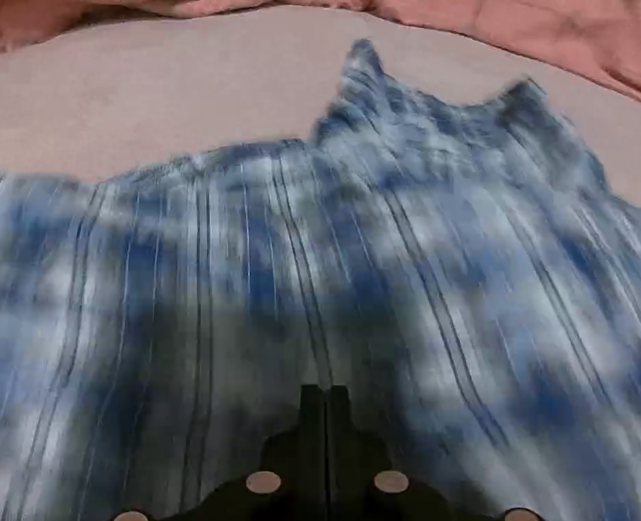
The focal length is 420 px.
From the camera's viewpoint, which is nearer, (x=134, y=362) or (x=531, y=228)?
(x=134, y=362)

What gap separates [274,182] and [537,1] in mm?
432

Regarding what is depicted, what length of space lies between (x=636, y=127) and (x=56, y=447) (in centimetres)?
52.9

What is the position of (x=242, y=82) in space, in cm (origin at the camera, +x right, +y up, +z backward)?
(-5.4, 12.5, -27.5)

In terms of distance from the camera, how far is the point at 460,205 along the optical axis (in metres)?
0.156

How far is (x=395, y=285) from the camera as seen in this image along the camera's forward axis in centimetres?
13.4

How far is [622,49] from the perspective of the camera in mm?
398

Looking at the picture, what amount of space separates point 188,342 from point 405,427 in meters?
0.066

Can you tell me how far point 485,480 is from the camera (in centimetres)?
9.5

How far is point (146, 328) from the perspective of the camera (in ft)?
0.383

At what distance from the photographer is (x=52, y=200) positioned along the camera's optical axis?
0.436ft

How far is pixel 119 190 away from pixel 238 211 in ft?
0.175

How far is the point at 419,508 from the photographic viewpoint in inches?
2.68

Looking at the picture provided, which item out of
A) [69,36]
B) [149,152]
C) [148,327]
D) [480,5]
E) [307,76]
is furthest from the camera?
[480,5]

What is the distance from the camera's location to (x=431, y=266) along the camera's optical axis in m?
0.137

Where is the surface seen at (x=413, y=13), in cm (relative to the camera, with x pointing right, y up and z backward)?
(10.4, 27.8, -41.0)

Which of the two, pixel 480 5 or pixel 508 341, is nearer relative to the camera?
pixel 508 341

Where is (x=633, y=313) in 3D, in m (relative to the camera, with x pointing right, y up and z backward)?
(0.121, -0.018, -0.130)

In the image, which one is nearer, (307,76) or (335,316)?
(335,316)

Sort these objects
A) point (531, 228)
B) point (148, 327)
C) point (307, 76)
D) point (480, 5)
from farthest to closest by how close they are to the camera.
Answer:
point (480, 5) > point (307, 76) > point (531, 228) > point (148, 327)

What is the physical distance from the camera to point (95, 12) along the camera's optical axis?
0.360m

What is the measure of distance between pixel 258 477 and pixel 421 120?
0.772 feet

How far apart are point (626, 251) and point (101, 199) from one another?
221 mm
